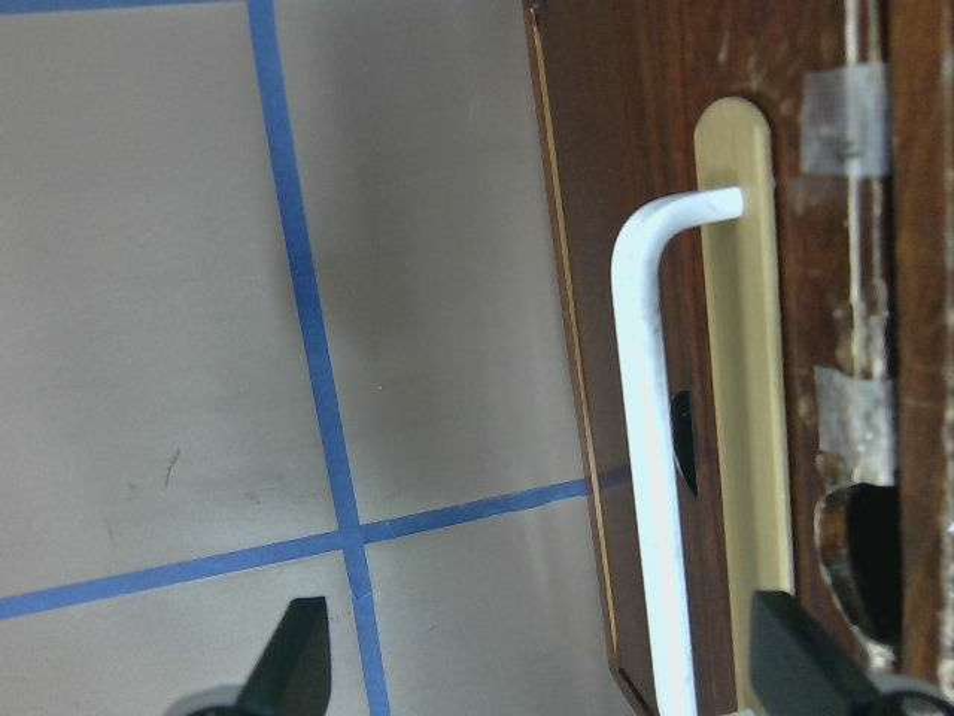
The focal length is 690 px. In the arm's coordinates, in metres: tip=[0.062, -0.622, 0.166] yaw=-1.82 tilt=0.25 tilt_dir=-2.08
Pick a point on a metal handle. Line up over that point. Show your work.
Metal handle: pixel (664, 217)
Going straight down, the gripper lands at: (419, 421)
Offset right in the picture ≈ 0.036 m
Offset up in the picture ≈ 0.089 m
Picture right, in the arm's axes = (cos(yaw), sin(yaw)) = (cos(-1.82), sin(-1.82)) = (-0.247, -0.969)
Picture up, in the arm's axes = (-sin(yaw), cos(yaw)) = (0.969, -0.247)
Move = offset right × picture right + offset up × picture up = 0.036 × (-0.247, -0.969) + 0.089 × (0.969, -0.247) = (0.077, -0.057) m
Goal = tip + move = (0.062, -0.622) + (0.077, -0.057) = (0.139, -0.679) m
Distance to move = √(0.077² + (-0.057)²) = 0.096 m
Lined up to begin with (within 0.02 m)? 0.096 ≥ 0.02, so no
